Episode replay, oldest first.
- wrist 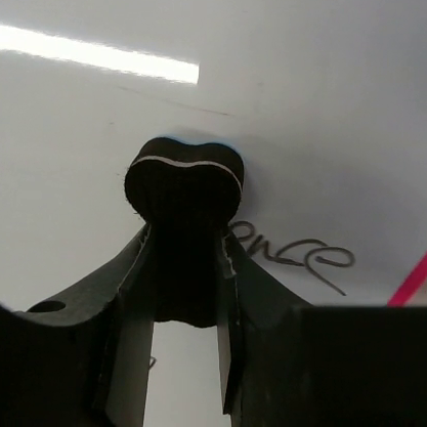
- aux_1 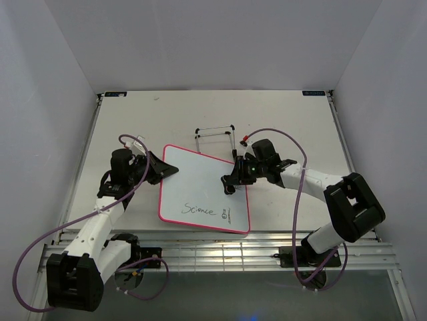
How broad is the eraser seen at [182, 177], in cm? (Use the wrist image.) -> 3.9 cm wide.
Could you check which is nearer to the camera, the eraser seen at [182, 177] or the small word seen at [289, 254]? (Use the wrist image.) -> Pretty sure it's the eraser.
